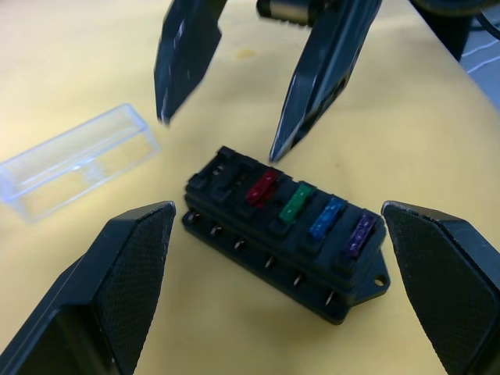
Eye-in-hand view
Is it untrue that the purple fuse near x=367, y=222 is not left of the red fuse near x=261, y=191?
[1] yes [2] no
2
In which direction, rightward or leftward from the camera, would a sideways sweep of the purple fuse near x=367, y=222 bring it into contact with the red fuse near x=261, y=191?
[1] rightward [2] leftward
2
